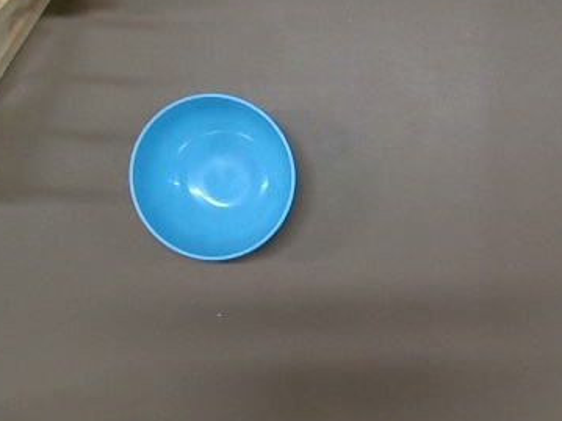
- How wide is the blue bowl from the gripper's point of view (inches)?
- 5.4 inches.
- What's the distance to the blue bowl from the camera position (inches)?
- 20.9 inches.
